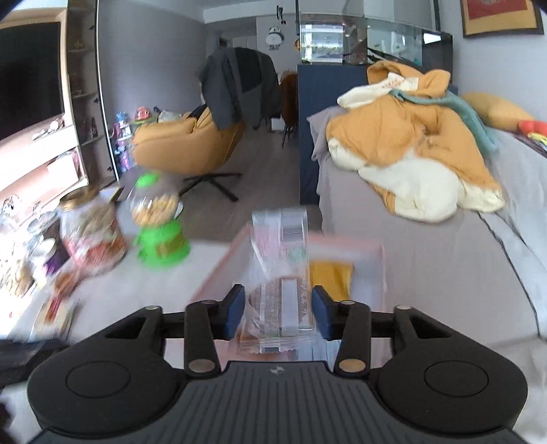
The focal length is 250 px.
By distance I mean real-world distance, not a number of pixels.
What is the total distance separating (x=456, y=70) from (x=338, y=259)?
5.062ft

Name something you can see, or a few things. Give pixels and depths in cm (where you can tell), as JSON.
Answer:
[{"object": "clear-wrapped snack", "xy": [279, 273]}, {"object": "yellow packet", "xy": [331, 275], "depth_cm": 32.2}]

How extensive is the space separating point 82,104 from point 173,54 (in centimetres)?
207.9

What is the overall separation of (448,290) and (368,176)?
0.50 metres

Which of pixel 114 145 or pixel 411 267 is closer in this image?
pixel 411 267

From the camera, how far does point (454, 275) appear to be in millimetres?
435

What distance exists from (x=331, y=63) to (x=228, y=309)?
4.937ft

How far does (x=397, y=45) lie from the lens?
1162 millimetres

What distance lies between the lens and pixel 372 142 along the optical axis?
78.3 centimetres

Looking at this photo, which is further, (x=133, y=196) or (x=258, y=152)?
(x=258, y=152)

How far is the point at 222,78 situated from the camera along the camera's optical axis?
1.11 m

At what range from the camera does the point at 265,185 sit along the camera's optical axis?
193.9cm

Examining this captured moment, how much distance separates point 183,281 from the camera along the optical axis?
0.36m

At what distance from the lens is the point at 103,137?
6.740ft

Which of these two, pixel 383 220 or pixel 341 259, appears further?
pixel 383 220

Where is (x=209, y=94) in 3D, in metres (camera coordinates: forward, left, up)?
(1.160, 0.350, 0.702)

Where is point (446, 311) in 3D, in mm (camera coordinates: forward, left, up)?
(375, -307, -147)

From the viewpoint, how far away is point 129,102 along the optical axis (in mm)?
2462
